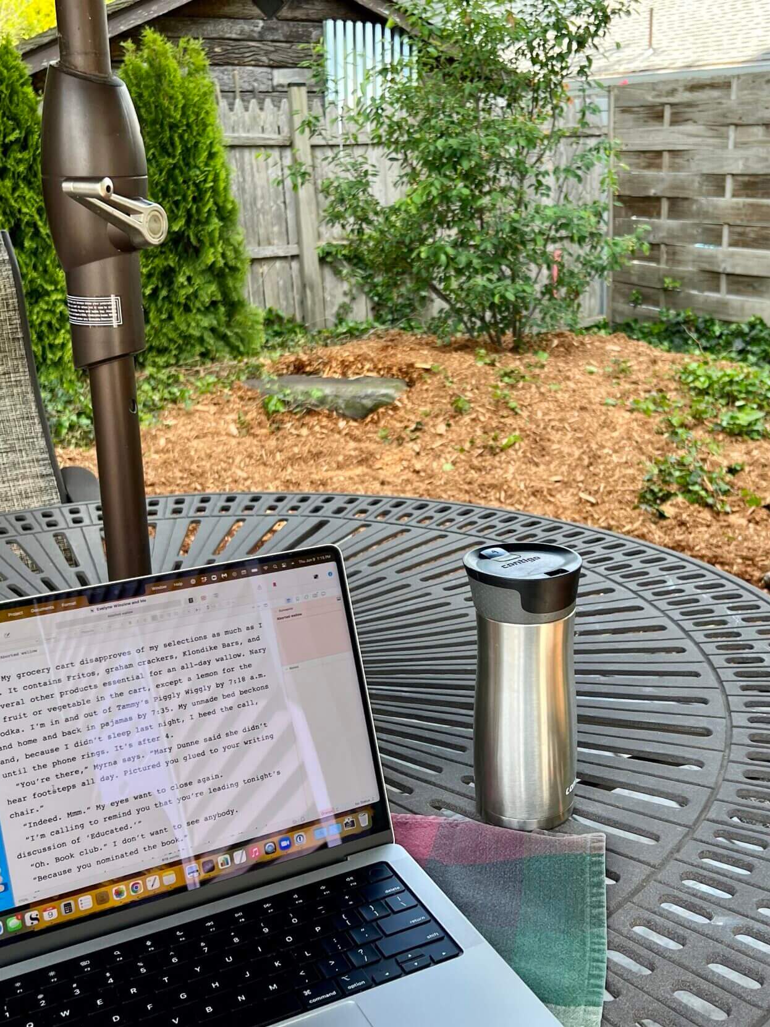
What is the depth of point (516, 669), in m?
0.845
